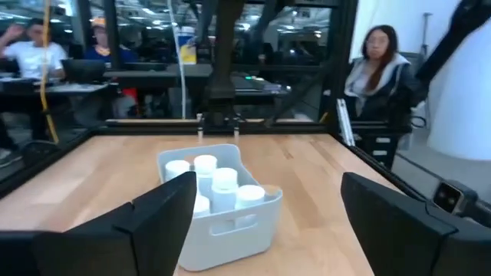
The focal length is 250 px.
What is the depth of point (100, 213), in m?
0.39
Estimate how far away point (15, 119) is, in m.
2.52
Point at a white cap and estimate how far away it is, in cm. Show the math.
Location: (205, 161)
Opposite edges: (194, 164), (216, 164)
Size in pixels = 216 − 194 = 22 px
Physical size ≈ 3.5 cm
Distance from the camera = focal length × physical size / size in pixels = 250 × 3.5 / 22 = 39.8 cm
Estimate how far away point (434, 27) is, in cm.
314.2
